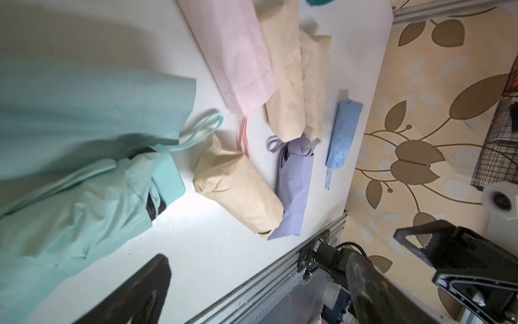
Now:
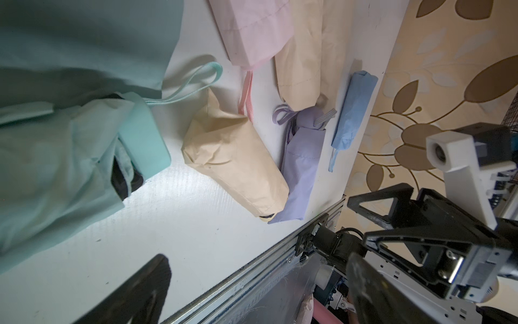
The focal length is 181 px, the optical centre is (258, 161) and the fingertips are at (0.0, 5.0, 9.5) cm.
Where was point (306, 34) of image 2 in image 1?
[288, 86]
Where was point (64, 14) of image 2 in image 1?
[122, 104]
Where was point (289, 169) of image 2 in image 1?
[283, 189]
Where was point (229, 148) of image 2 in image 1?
[229, 178]
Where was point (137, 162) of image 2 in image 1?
[162, 193]
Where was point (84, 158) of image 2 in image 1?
[132, 194]
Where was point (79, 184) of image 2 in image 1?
[129, 212]
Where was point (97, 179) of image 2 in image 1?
[139, 208]
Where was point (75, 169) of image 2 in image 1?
[128, 202]
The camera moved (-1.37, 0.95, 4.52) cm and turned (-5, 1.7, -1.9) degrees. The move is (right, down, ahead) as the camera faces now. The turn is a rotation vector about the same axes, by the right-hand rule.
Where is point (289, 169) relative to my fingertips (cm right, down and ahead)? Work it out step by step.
Same point in image 1: (283, 189)
Lens distortion: small
With the camera's turn undone = (283, 189) rotated by (5, -1.7, 1.9) degrees = (277, 174)
Shift in x = 277 − 289 = -12 px
Pixels from centre = 277 − 258 = 19 px
Depth = (focal length × move right − pixels from centre × move ahead) ÷ shift = (181 × (-1.37) − 19 × 4.52) ÷ (-12) = (-247.97 − 85.88) ÷ (-12) = -333.85 ÷ (-12) = 27.8 cm
Right of the camera = (x − centre x) × depth ÷ focal length = (289 − 258) × 27.8 ÷ 181 = 4.8 cm
Down from the camera = (y − centre y) × depth ÷ focal length = (169 − 161) × 27.8 ÷ 181 = 1.2 cm
Offset = (right, down, depth) − fingertips = (4.8, 1.2, 27.8) − (0.0, 5.0, 9.5) = (4.8, -3.8, 18.3) cm
Would closing now pinch that exact spot? no
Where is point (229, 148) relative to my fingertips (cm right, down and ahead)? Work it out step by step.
Same point in image 1: (229, 178)
Lens distortion: small, but non-square pixels can throw off triangulation
Estimated depth ≈ 15.1 cm
Right of the camera = (x − centre x) × depth ÷ focal length = (229 − 258) × 15.1 ÷ 181 = -2.4 cm
Down from the camera = (y − centre y) × depth ÷ focal length = (148 − 161) × 15.1 ÷ 181 = -1.1 cm
Offset = (right, down, depth) − fingertips = (-2.4, -1.1, 15.1) − (0.0, 5.0, 9.5) = (-2.4, -6.1, 5.6) cm
Would closing now pinch that exact spot? no
